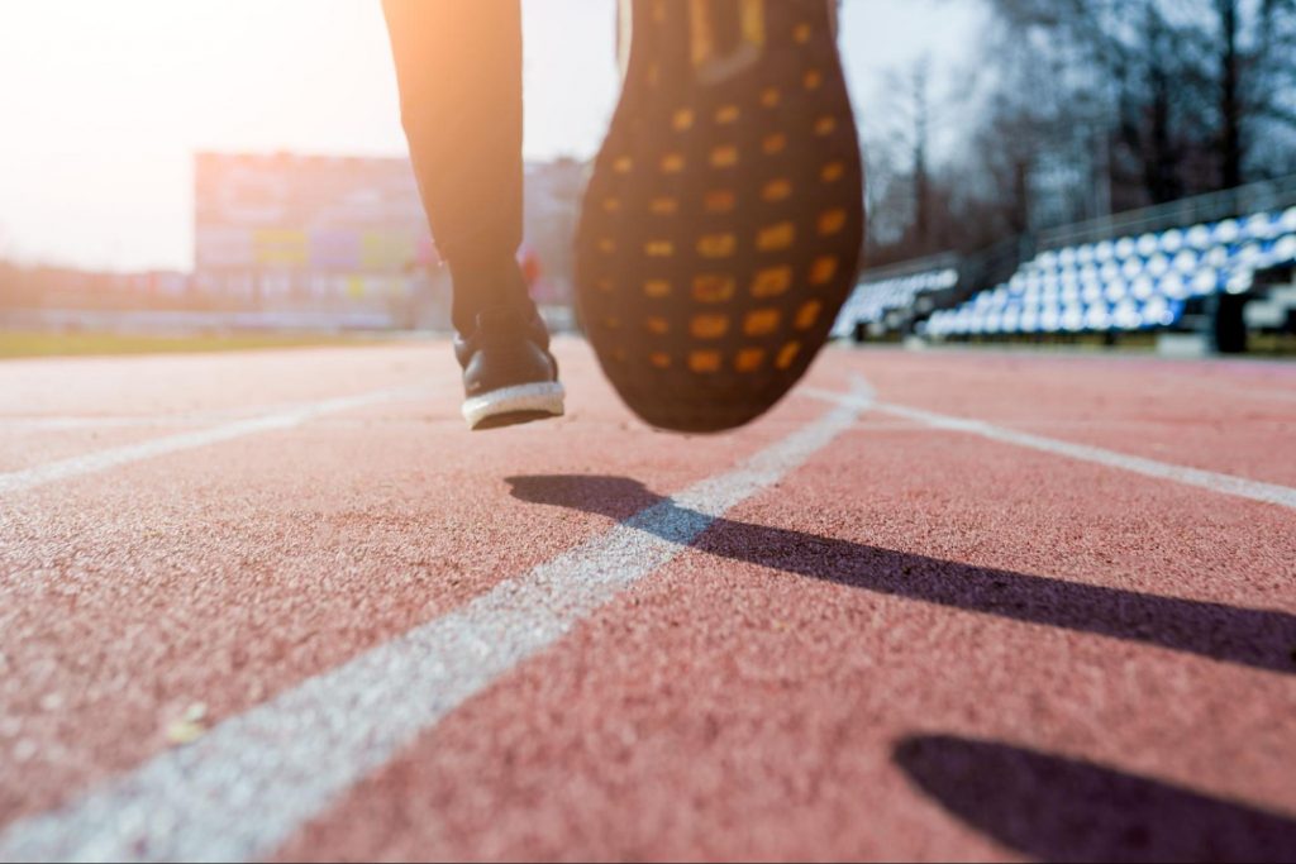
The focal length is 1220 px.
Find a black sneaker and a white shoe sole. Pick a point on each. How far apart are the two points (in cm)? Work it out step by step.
Black sneaker: at (508, 371), depth ~ 114.7 cm
White shoe sole: at (517, 401), depth ~ 114.0 cm
Gap across the image ~ 3.0 cm
Depth gap = 114.7 - 114.0 = 0.7 cm
Distance = sqrt(gap across the image**2 + depth gap**2) = sqrt(3.0**2 + 0.7**2) = 3.1 cm
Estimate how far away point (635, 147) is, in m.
1.02
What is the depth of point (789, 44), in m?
1.02
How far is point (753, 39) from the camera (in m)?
1.02
